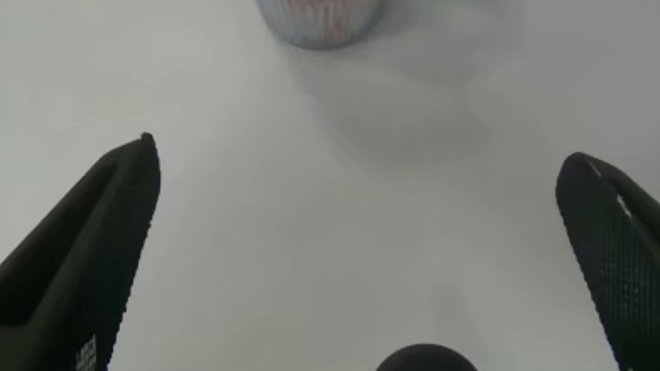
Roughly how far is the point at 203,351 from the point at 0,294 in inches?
7.97

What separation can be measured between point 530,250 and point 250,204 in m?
0.144

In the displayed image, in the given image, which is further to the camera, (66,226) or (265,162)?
(265,162)

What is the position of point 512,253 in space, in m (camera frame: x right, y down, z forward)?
(0.092, 0.034, 0.279)

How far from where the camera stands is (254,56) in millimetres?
299

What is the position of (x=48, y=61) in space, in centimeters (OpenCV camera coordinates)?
(-15.7, -6.9, 29.9)

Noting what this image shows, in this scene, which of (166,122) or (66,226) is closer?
(66,226)

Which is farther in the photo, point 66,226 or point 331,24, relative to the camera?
point 331,24

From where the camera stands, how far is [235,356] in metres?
0.269

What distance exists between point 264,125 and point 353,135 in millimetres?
48

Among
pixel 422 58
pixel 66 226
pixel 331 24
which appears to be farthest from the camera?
pixel 422 58

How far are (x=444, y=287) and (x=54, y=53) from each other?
24.6 centimetres

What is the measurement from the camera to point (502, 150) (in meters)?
0.289

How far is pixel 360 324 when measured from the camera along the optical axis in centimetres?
27.2

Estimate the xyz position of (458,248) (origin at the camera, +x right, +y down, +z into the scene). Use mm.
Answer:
(65, 32, 279)

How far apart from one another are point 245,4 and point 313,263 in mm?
149

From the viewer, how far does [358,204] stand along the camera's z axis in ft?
0.931

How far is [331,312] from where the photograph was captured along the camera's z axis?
27.3 centimetres

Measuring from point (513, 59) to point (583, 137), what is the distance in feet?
0.179

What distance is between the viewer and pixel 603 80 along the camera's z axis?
0.972ft

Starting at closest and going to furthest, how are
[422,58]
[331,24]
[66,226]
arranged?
[66,226] → [331,24] → [422,58]

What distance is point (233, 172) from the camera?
287mm

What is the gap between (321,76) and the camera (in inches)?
11.68
